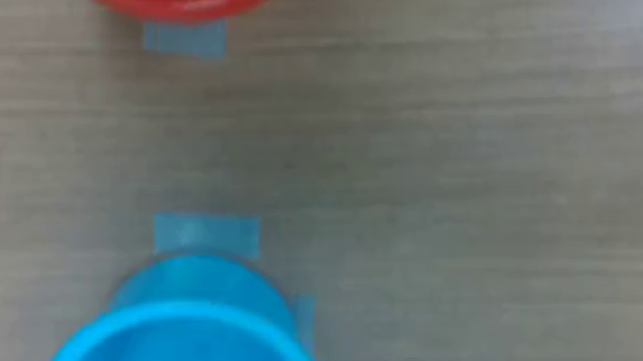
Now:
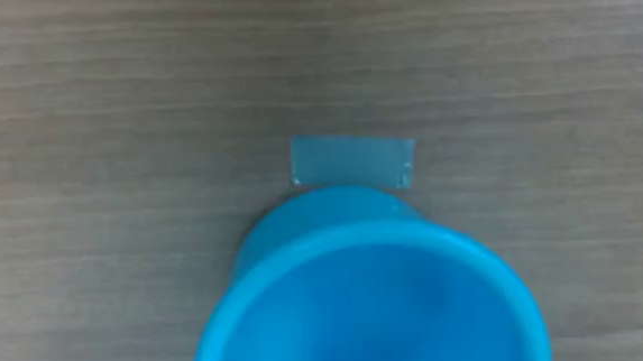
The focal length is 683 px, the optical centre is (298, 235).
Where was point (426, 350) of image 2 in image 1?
out of view
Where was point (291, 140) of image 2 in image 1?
[153, 216]
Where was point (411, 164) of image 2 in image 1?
[257, 240]
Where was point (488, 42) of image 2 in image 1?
[317, 143]
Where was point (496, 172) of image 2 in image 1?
[329, 248]
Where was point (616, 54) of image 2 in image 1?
[424, 157]
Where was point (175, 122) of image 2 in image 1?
[54, 199]
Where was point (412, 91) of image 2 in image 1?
[255, 180]
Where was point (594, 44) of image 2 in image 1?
[405, 148]
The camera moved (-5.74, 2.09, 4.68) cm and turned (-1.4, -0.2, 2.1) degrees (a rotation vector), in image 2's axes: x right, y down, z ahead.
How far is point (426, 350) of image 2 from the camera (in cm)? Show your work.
Same point in image 1: out of view, so can't triangulate
Depth ≈ 25.7 cm
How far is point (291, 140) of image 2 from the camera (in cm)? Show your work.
Same point in image 1: (153, 216)
Lens distortion: small
Without the rotation = (153, 216) rotated by (1.4, 0.2, -2.1) degrees = (154, 205)
Parallax in x = 154 - 291 = -137 px
Pixels from centre = 154 - 298 = -144 px
Depth = (focal length × move right - pixels from centre × move ahead) / parallax = (683 × (-5.74) - (-144) × 4.68) / (-137) = (-3920.42 - (-673.92)) / (-137) = -3246.5 / (-137) = 23.7 cm
